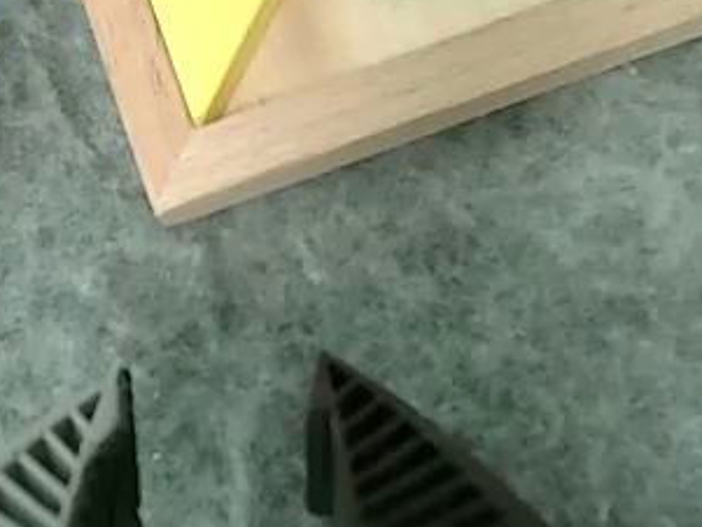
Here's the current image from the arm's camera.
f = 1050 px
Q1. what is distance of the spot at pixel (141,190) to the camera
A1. 14.8 cm

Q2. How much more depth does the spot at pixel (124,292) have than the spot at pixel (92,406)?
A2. 3.0 cm

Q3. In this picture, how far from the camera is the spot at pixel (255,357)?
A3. 14.3 cm

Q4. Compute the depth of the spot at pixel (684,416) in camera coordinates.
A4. 13.9 cm

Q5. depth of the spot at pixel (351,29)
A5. 14.8 cm

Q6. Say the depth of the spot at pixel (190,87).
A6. 14.2 cm

